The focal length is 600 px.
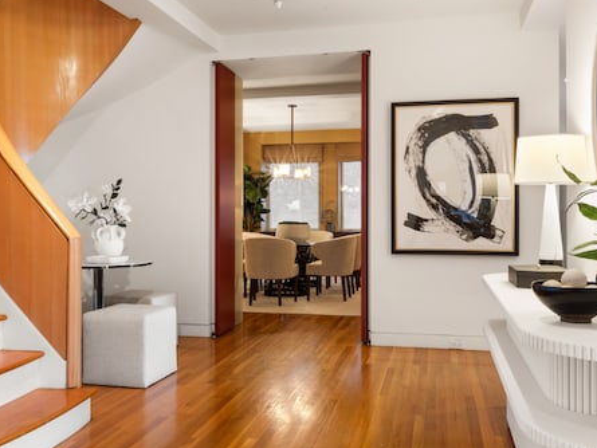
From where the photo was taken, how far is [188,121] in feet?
18.8

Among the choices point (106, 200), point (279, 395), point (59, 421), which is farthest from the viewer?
point (106, 200)

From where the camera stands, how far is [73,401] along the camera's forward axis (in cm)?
314

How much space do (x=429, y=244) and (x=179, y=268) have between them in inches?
93.1

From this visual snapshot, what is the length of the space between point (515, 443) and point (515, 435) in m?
0.04

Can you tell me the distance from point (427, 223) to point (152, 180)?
2.65m

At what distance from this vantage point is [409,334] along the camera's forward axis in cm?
524

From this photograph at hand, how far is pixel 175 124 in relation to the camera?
5.77 m

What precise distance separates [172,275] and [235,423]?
8.82 feet

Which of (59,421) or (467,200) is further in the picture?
(467,200)

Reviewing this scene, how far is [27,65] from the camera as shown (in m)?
4.67

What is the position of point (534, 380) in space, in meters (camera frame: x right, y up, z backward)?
(0.90, -0.59, -2.29)

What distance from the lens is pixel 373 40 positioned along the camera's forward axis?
5.32 metres

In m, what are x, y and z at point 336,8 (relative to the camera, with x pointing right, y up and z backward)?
(0.31, 1.79, -4.94)

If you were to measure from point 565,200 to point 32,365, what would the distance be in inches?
155

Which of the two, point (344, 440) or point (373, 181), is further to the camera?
point (373, 181)

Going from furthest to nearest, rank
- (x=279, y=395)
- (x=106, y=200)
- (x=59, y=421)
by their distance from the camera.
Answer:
(x=106, y=200) → (x=279, y=395) → (x=59, y=421)

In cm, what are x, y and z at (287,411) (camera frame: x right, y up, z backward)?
(-6, -109, -351)

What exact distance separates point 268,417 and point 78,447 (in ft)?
3.33

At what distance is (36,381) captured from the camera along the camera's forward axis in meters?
3.37

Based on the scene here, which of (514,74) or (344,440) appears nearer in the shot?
(344,440)

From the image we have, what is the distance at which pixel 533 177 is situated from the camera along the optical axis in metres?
3.16

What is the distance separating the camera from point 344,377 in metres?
4.24
